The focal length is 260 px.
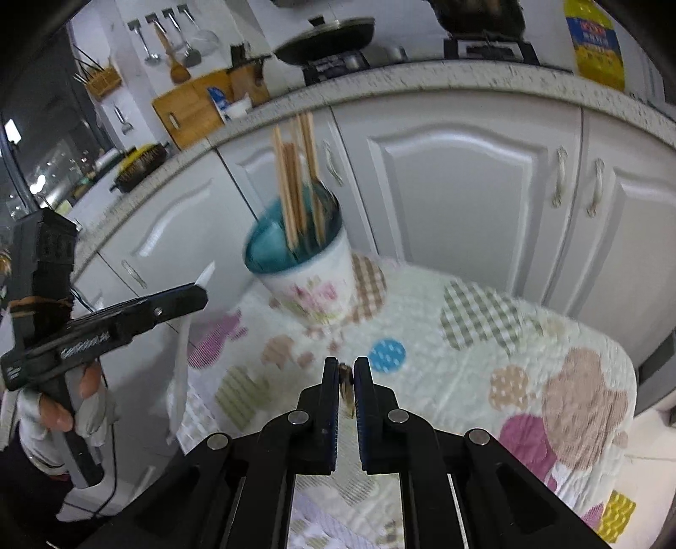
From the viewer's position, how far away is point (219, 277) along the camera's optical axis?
79.5cm

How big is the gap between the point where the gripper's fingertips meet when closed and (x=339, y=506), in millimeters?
161

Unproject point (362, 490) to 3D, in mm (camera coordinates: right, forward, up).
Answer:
(20, 190, -173)

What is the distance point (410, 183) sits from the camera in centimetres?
45.9

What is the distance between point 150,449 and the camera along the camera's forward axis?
62.5 centimetres

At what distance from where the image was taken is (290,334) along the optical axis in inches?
13.43

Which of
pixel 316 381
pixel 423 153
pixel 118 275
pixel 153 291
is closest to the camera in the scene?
pixel 316 381

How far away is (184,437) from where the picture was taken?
27.6cm

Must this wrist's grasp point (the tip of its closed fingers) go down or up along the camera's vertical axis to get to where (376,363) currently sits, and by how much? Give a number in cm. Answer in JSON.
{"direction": "down", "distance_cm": 3.3}

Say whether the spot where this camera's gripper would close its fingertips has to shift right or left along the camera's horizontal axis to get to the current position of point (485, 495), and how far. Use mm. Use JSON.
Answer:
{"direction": "right", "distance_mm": 34}

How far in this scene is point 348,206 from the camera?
1.943ft

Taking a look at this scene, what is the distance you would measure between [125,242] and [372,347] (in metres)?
0.671

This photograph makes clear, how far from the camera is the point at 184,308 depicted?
15.0 centimetres

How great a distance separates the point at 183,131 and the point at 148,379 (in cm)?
90.6

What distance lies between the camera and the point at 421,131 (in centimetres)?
35.9

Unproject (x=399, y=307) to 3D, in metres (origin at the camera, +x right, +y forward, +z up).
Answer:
(0.072, 0.314, -0.009)

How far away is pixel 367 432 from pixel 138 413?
89.8 cm

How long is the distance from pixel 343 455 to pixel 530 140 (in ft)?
1.584

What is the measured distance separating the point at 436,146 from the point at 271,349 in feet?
1.361

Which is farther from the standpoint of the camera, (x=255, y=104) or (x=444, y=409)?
(x=255, y=104)

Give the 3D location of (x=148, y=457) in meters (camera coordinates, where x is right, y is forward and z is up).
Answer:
(-0.695, 0.617, -0.573)

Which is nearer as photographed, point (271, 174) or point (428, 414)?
point (428, 414)

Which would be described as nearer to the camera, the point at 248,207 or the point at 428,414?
the point at 428,414

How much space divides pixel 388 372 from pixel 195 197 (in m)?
0.722

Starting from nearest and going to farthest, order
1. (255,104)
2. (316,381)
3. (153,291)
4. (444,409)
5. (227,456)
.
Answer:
1. (227,456)
2. (444,409)
3. (316,381)
4. (153,291)
5. (255,104)

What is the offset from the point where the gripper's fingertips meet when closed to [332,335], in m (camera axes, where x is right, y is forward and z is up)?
(-0.012, 0.190, -0.007)

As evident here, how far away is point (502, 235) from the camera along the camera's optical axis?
1.394 feet
